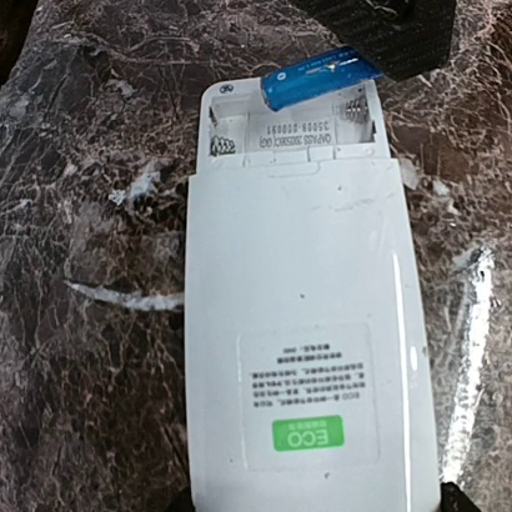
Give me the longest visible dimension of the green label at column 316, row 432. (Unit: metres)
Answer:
Looks like 0.014 m.
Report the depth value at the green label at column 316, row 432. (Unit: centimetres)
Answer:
Looks like 8.5 cm.
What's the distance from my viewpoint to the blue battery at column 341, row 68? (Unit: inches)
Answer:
I'd say 3.7 in.
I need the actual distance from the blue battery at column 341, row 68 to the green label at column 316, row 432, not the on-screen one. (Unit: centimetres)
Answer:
That's roughly 8.4 cm.
